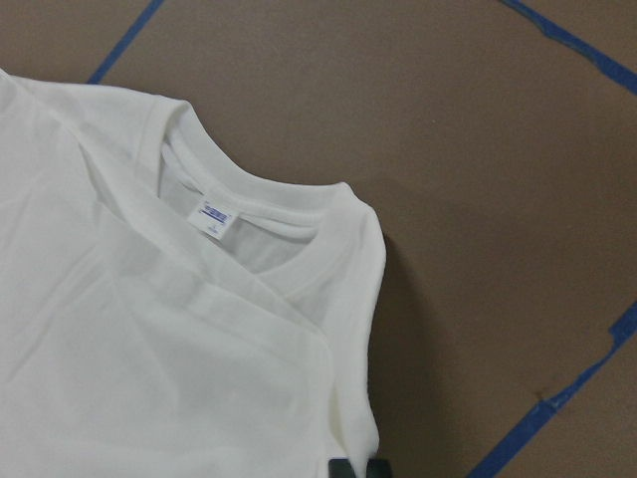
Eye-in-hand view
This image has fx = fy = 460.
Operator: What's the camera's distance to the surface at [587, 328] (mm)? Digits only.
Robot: 265
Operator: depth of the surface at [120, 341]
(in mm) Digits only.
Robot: 298
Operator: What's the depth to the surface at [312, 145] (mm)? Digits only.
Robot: 327
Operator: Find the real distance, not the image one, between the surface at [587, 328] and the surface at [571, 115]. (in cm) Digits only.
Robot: 12.9
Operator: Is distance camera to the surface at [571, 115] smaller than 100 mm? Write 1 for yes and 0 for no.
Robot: 0
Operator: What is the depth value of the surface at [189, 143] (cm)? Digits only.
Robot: 33.5
